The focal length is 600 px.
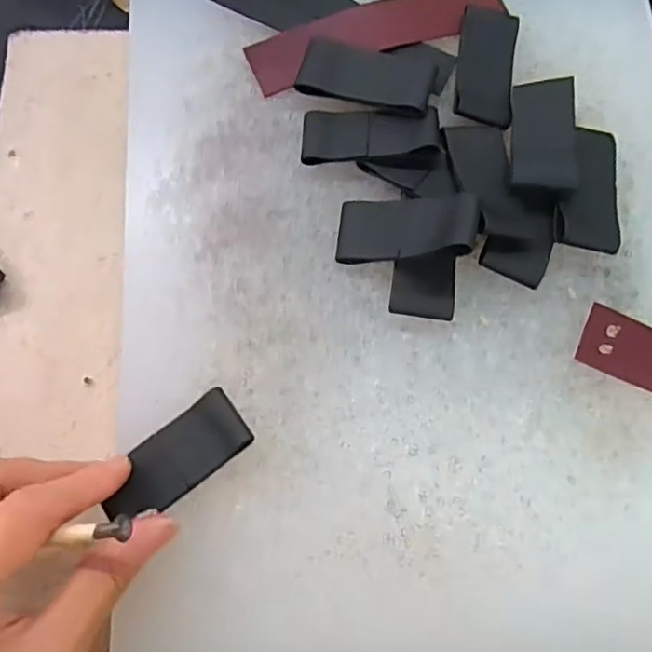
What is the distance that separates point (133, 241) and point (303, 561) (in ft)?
0.496

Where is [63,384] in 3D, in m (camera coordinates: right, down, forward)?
(-0.115, 0.026, 0.266)

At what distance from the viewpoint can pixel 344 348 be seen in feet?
0.828

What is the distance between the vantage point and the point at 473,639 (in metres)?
0.221

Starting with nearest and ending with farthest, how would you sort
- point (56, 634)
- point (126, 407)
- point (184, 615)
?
point (56, 634), point (184, 615), point (126, 407)

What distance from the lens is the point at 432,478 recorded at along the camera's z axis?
0.239 meters

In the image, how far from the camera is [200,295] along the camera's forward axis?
259mm

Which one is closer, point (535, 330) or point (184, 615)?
point (184, 615)

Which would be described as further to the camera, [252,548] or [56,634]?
[252,548]

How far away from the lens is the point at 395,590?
0.745ft

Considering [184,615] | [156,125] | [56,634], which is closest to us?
[56,634]

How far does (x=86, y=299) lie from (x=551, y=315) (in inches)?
8.18

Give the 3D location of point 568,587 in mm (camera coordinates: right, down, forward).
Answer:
(92, 99, 228)

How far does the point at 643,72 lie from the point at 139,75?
24.1 cm

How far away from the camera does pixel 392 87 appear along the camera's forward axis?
27.1 centimetres

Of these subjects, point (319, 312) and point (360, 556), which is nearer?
point (360, 556)

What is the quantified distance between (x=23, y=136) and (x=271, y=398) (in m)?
0.188

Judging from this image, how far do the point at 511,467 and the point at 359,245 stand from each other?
0.109 metres

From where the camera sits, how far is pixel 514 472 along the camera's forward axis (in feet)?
0.787

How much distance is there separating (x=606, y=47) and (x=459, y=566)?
0.816 feet

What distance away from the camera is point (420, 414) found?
24.6cm

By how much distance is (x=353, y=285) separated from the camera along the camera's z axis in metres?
0.260

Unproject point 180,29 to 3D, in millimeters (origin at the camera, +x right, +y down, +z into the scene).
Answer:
(-71, -145, 295)
